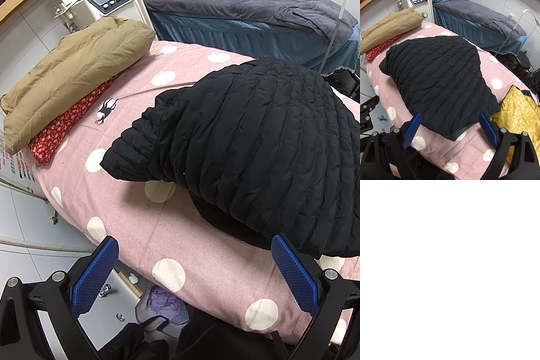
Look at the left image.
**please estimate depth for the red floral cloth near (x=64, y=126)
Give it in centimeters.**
52.0 cm

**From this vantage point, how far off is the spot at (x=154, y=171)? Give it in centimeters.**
25.9 cm

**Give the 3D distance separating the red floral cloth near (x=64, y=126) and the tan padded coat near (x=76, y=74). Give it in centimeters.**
17.5 cm

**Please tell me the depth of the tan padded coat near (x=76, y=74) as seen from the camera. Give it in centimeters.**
42.6 cm

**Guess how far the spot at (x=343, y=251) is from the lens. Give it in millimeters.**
132 mm

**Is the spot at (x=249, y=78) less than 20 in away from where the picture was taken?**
Yes

